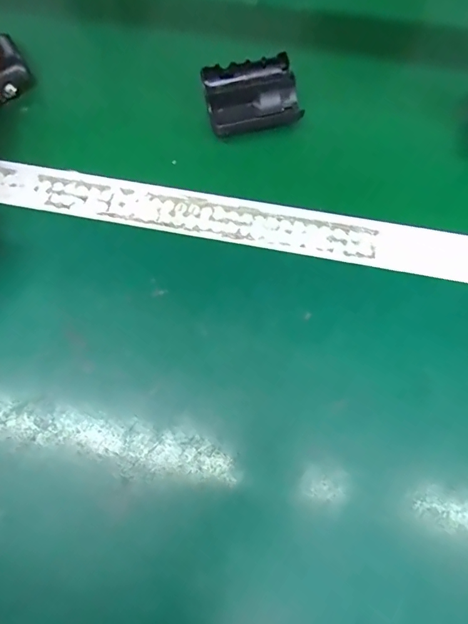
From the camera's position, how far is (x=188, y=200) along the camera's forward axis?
0.371 meters

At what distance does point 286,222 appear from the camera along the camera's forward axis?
0.363 meters

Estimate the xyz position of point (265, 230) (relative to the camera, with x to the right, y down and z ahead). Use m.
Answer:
(0.026, -0.067, 0.360)

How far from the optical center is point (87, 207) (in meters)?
0.372

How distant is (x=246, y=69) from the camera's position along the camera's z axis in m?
0.391

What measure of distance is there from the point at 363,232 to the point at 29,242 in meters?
0.272

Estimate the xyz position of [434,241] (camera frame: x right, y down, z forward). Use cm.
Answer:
(16.3, -5.7, 35.7)

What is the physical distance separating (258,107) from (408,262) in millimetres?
188

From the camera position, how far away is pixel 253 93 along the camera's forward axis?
0.385 meters

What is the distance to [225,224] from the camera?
0.363 meters

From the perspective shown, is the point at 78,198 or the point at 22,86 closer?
the point at 78,198

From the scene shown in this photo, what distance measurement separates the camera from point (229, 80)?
390 millimetres

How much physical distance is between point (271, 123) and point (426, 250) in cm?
17.0

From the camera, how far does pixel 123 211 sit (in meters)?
0.372

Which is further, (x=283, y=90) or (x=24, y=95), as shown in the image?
(x=24, y=95)

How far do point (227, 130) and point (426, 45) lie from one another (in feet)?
0.825

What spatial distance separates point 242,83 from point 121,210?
157 millimetres

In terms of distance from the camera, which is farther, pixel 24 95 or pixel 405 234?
pixel 24 95

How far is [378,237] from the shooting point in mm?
355

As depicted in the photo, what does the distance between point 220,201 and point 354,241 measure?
116 millimetres

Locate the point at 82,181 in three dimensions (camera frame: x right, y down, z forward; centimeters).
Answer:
(-13.1, -11.3, 37.9)
